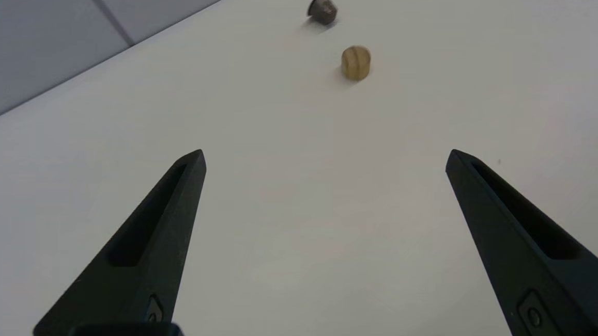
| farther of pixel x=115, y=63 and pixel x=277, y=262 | Pixel x=115, y=63. |
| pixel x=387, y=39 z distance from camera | 402 mm. |
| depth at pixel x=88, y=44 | 420 mm. |
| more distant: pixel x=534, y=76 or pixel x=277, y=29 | Pixel x=277, y=29. |
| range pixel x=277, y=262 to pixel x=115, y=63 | 342 mm. |
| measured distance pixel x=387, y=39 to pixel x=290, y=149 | 184 mm. |
